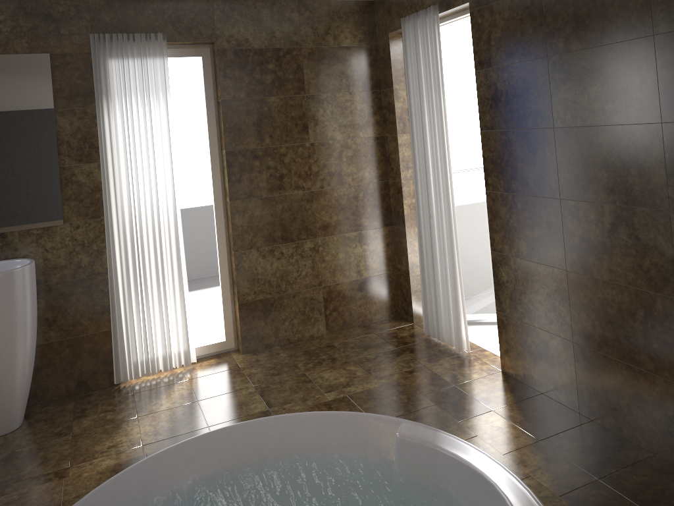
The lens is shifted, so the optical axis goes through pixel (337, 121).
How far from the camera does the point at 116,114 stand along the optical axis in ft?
12.1

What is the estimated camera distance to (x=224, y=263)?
4.05m

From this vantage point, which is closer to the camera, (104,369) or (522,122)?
(522,122)

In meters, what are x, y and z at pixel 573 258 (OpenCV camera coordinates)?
(1.16, 0.67, 2.79)

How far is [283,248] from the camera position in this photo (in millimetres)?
4120

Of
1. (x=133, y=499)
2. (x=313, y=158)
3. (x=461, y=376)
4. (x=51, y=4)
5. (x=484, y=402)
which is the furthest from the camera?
(x=313, y=158)

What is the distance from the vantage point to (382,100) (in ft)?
14.7

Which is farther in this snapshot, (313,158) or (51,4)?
(313,158)

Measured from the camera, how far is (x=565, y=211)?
2.82 meters

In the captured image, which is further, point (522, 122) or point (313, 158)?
point (313, 158)

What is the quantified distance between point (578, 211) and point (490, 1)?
4.08ft

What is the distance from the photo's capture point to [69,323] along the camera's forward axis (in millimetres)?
3552

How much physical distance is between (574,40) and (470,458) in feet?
6.09

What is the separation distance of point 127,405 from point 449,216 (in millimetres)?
2249

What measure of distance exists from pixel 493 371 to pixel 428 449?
3.95 ft

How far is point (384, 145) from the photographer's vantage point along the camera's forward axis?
4.48 meters

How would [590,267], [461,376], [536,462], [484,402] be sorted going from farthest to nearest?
[461,376], [484,402], [590,267], [536,462]

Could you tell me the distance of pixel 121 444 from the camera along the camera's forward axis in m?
2.91

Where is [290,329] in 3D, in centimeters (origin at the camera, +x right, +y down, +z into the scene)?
(-34, 150, 412)

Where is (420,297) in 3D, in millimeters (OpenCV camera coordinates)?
(638, 1332, 4325)

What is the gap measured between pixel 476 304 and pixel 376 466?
2.06 m

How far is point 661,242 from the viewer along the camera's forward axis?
235cm

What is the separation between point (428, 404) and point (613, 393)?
857mm
